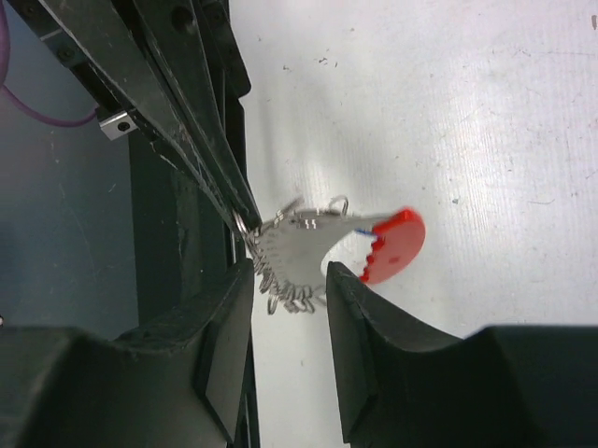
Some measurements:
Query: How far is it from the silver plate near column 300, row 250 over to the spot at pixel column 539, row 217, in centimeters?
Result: 26.2 centimeters or so.
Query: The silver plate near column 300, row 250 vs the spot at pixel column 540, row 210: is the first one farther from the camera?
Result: No.
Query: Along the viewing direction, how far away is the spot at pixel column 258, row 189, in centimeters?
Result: Estimated at 41.3 centimeters.
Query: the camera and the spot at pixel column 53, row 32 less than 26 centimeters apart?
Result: Yes.
